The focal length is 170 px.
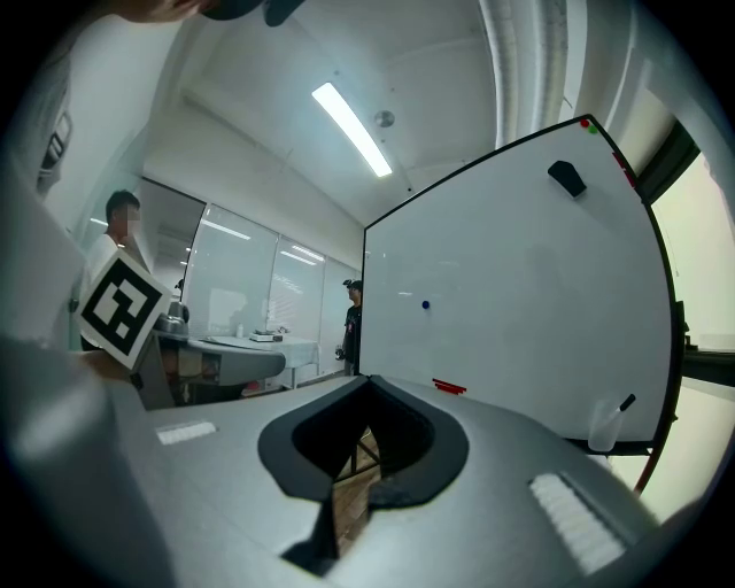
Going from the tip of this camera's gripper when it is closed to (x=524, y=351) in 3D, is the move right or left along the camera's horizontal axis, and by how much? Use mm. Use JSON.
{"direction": "right", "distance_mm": 417}

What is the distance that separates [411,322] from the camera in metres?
0.697

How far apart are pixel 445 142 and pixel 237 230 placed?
285.9 centimetres

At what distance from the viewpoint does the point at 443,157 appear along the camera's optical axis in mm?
1787

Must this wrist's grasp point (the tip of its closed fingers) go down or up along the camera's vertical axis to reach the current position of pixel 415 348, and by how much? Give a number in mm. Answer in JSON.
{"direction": "down", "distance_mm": 177}

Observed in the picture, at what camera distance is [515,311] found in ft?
1.288

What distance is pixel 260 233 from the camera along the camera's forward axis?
2230mm

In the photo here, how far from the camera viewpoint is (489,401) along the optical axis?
1.312 feet

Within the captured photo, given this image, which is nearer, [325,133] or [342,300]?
[325,133]

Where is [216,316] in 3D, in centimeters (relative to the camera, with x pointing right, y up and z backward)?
(-191.2, -31.5, -175.0)

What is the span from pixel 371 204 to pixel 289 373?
133.07 inches

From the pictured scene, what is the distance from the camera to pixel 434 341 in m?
0.596

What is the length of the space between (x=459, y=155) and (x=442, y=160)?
0.766 feet

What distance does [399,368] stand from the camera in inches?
28.20

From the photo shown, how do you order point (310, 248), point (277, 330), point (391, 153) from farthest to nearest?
point (310, 248), point (277, 330), point (391, 153)

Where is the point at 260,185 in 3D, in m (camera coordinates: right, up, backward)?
(-1.621, 1.574, -2.095)

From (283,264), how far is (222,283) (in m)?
0.964

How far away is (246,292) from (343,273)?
2.037 metres

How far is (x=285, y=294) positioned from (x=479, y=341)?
2.728 m

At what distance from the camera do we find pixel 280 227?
2.478 meters

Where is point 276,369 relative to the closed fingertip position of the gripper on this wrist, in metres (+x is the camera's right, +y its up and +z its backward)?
(-0.085, -0.024, -0.044)

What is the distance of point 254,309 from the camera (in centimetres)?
217.6

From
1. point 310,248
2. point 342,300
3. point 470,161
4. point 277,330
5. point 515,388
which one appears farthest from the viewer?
point 342,300

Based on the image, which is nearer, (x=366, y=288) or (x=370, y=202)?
(x=366, y=288)

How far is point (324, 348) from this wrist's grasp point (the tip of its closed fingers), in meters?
3.411

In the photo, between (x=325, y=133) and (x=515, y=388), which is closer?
(x=515, y=388)

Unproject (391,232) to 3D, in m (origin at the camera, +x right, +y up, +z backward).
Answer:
(0.113, 0.306, -0.874)
